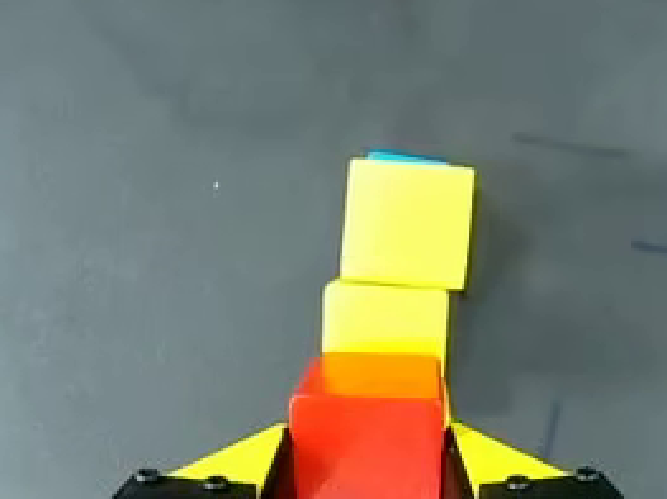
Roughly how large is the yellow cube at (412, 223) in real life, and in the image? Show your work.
Actual size ~ 3.0 cm
Edge pixels: (347, 217), (471, 229)
Apparent size = sqrt((471 - 347)**2 + (229 - 217)**2) = 125 px
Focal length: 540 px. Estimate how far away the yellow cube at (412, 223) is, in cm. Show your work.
Distance = focal length * actual size / apparent size = 540 * 3.0 / 125 = 13.0 cm
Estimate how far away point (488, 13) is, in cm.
21.2
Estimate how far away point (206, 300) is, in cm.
22.6
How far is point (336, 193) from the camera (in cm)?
22.0
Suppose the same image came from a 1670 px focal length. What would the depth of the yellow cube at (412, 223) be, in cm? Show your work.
Distance = focal length * actual size / apparent size = 1670 * 3.0 / 125 = 40.1 cm
